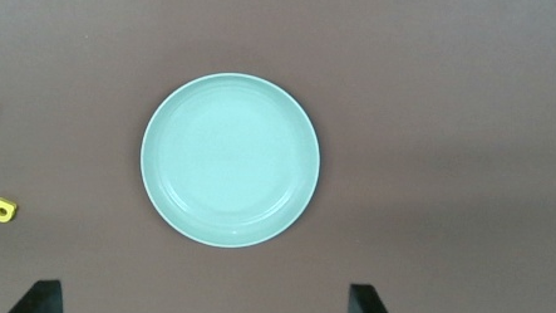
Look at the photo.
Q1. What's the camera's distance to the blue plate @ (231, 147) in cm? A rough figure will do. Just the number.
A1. 56

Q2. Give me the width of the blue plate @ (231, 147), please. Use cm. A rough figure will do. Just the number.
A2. 20

